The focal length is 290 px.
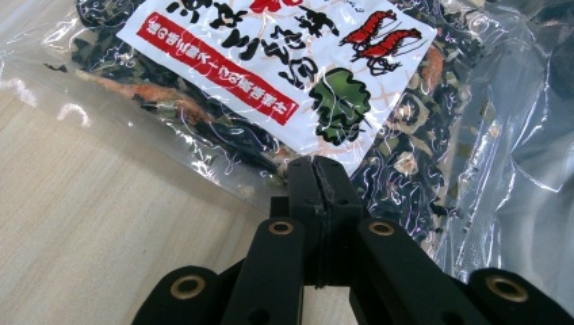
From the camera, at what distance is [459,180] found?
13.0 centimetres

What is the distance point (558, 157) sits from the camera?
0.148 meters

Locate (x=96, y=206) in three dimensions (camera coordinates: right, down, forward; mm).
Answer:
(-77, 18, 119)

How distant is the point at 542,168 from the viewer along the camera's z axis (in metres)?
0.146

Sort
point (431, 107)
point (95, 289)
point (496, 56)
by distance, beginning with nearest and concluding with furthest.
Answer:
point (95, 289), point (431, 107), point (496, 56)

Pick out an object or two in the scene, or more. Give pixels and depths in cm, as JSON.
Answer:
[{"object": "bag", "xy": [284, 87], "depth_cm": 12.7}]

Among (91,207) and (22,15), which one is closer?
(91,207)

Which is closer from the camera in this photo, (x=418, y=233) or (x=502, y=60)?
(x=418, y=233)

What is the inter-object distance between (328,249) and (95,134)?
11.3 cm

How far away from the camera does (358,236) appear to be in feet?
0.233

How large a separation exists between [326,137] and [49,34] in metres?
0.142

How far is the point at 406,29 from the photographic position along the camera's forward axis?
14.9 cm

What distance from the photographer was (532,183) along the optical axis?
0.142 meters

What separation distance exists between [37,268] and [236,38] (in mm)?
121

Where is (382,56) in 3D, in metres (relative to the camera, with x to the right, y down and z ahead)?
(0.045, -0.051, 0.140)

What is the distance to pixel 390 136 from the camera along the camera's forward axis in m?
0.126

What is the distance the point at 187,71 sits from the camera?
125mm

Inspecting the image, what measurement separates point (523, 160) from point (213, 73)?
0.508 feet
